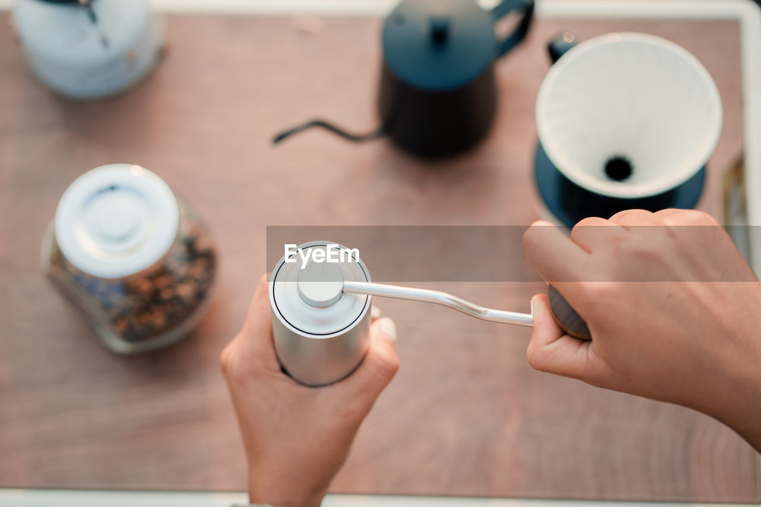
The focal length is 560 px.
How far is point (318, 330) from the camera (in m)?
0.339
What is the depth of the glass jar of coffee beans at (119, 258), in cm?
53.7
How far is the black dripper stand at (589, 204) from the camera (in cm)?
50.5
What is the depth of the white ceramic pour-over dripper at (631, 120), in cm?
48.8
